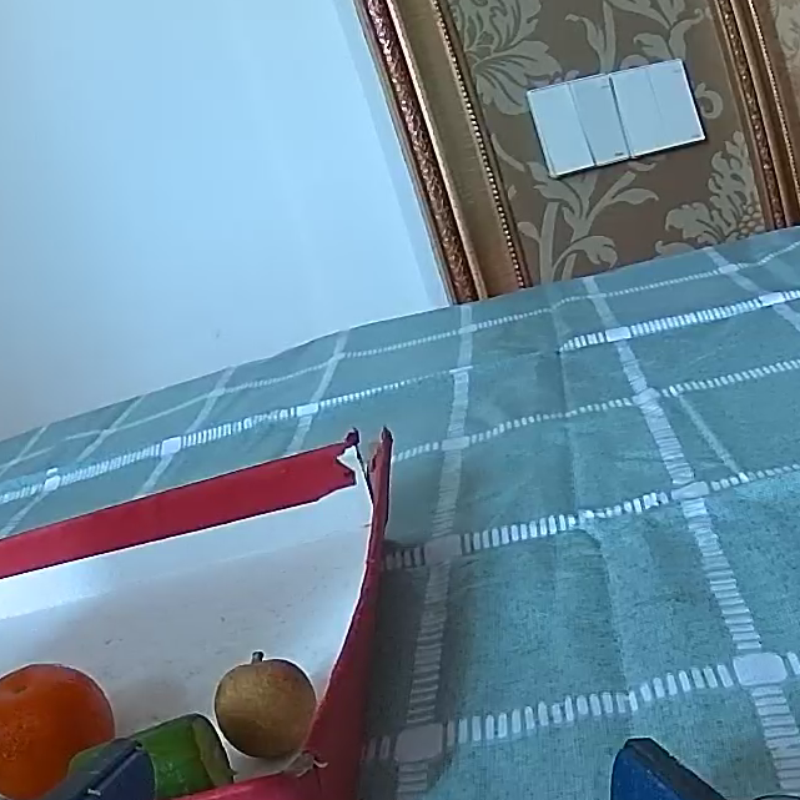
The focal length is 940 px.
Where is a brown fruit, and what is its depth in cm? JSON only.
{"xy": [265, 700], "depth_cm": 23.5}
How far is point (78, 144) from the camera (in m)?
0.850
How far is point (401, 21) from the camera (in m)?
0.765
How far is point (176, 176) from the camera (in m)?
0.877
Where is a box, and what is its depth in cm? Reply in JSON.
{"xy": [154, 593], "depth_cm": 35.8}
